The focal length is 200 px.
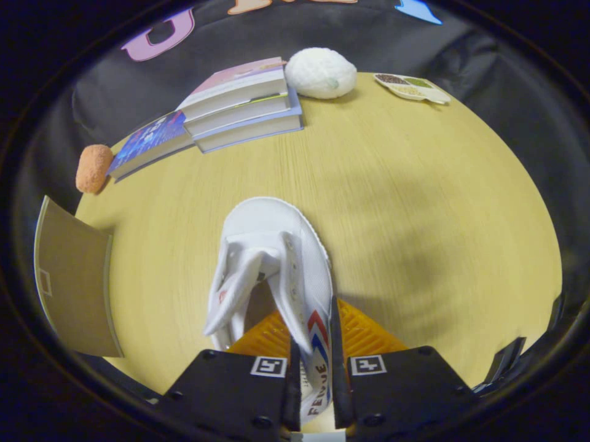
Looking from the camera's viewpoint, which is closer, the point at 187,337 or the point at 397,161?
the point at 187,337

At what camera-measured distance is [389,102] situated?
291mm

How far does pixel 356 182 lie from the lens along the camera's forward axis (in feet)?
0.71

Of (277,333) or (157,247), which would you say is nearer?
(277,333)

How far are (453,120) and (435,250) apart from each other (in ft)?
1.05

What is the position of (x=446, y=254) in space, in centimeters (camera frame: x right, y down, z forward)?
(15.2, 3.8, 16.0)

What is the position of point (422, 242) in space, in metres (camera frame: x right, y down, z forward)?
(0.126, 0.024, 0.172)

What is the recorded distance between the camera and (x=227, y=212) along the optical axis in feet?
0.74

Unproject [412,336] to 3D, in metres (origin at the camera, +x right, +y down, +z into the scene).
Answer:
(0.104, 0.121, 0.132)

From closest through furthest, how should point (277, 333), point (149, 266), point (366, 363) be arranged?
point (366, 363), point (277, 333), point (149, 266)

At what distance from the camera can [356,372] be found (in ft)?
0.17

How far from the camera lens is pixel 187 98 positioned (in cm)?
22.9

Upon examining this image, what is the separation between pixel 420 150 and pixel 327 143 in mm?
133

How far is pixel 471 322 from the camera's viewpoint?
119 millimetres

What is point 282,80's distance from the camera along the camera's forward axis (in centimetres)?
20.6

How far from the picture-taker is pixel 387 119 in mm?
265

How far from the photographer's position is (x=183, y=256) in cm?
20.9

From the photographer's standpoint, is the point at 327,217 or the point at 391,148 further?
the point at 391,148

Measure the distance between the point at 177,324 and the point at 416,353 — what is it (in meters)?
0.23

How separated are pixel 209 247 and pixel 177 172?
170 mm

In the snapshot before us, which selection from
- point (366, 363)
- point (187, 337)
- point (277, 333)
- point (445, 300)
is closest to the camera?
point (366, 363)

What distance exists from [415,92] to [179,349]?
625 millimetres

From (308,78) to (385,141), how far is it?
7.04 inches
